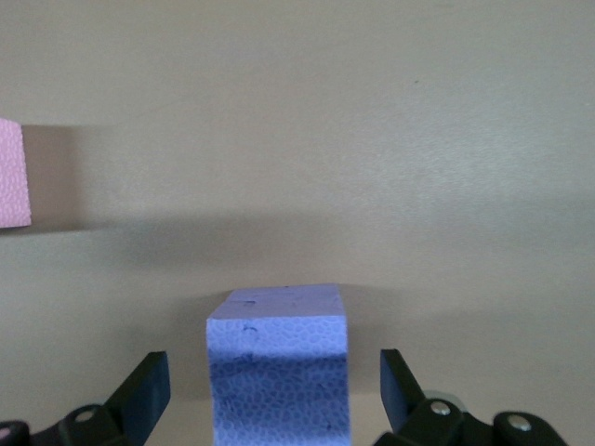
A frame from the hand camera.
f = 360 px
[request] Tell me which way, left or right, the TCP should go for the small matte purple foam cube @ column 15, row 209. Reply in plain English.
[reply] From what I can see, left.
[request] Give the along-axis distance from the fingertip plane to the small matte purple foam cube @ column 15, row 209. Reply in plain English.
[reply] 4.7 centimeters in the pointing direction.
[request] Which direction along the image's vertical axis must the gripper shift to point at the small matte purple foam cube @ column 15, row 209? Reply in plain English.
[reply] The answer is up.
